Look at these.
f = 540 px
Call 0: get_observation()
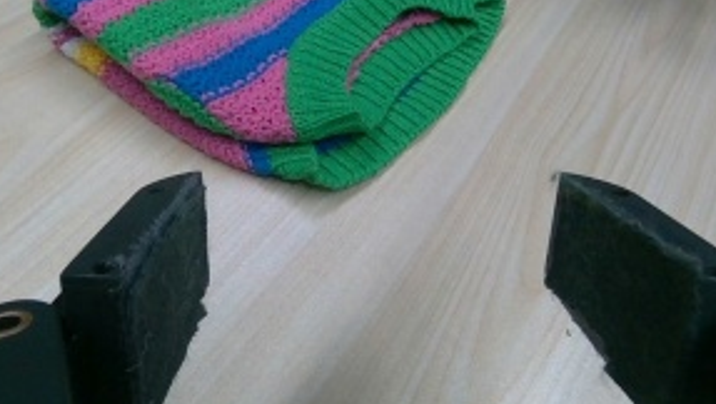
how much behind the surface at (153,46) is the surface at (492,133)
About 3.7 cm.
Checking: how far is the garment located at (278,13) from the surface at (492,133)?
About 9.7 cm.
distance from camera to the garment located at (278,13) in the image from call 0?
About 21.0 cm.
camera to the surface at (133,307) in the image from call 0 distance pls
About 6.8 cm.
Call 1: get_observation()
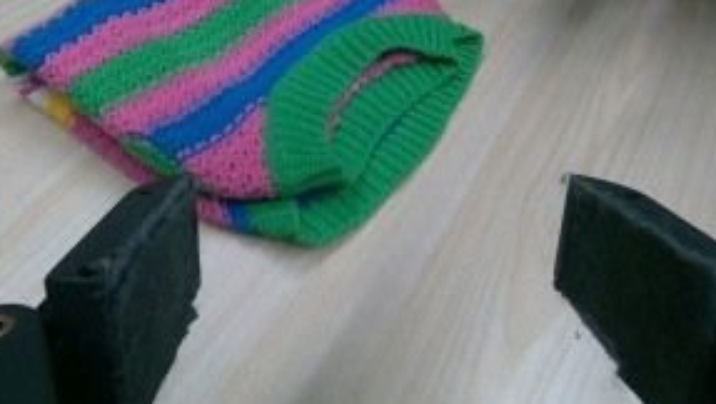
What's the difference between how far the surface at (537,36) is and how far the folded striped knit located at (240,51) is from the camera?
About 6.8 cm.
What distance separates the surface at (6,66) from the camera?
About 18.1 cm.
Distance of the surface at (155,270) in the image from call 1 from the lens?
About 7.9 cm.
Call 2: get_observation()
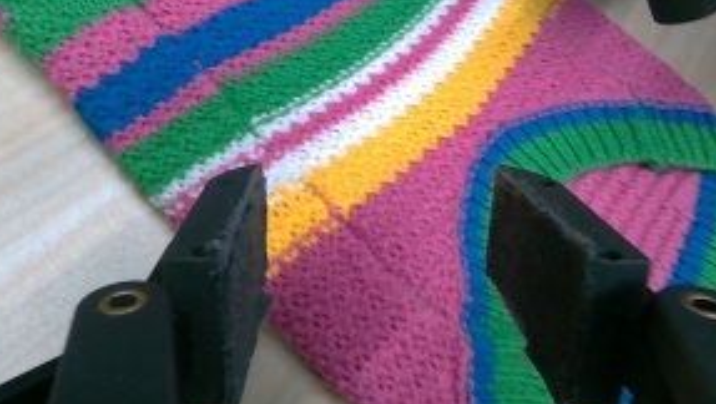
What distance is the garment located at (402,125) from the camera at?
About 15.6 cm.
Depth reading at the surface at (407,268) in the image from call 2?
About 13.8 cm.
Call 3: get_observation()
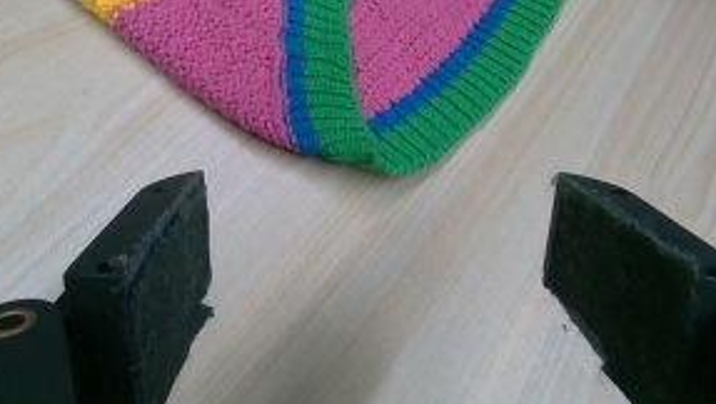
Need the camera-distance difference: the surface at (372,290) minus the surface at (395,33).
About -4.2 cm.
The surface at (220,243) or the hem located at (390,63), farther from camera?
The hem located at (390,63).
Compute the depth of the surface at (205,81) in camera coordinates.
About 15.8 cm.
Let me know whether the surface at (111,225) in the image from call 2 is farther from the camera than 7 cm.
Yes.
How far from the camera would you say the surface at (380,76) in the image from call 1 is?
About 22.2 cm.
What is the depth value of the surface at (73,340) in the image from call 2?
About 6.0 cm.
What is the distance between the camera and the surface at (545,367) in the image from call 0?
About 16.4 cm.
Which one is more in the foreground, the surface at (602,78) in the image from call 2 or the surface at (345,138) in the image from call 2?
The surface at (345,138) in the image from call 2.
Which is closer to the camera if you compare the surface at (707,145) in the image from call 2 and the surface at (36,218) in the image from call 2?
The surface at (36,218) in the image from call 2.
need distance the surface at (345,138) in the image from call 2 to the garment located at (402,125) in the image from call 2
About 1.9 cm.
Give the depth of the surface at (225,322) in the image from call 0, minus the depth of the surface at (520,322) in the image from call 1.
-2.6 cm.
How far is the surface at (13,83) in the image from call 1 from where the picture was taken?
About 19.7 cm.
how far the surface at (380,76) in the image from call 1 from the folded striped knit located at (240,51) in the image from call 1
About 5.7 cm.
